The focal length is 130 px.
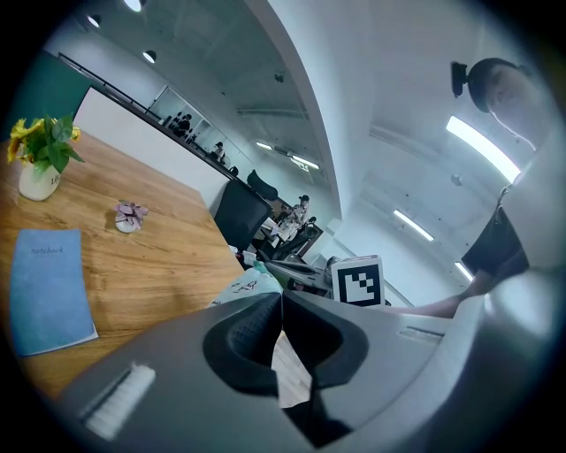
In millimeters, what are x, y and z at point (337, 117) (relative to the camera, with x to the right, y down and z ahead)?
(724, -1447, 1433)

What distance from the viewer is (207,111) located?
382.4 centimetres

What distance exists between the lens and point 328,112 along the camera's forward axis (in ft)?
4.28

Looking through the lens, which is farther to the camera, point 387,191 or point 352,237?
point 352,237

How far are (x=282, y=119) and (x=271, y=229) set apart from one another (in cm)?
369.2

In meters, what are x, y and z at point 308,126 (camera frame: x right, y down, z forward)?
(0.685, -2.735, 3.167)

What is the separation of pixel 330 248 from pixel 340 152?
127.38 inches

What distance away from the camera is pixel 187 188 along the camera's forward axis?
2.449 ft

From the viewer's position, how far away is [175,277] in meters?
0.27

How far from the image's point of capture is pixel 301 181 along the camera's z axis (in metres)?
5.18

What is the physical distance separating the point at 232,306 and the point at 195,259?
39.6 centimetres

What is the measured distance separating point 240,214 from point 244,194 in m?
0.18

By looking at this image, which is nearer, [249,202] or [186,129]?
[249,202]

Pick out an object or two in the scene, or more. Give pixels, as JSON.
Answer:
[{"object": "pouch", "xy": [245, 286]}]

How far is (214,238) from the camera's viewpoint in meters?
0.56

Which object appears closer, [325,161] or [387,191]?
[325,161]

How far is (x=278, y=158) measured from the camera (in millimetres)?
5363

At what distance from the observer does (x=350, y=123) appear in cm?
166.8
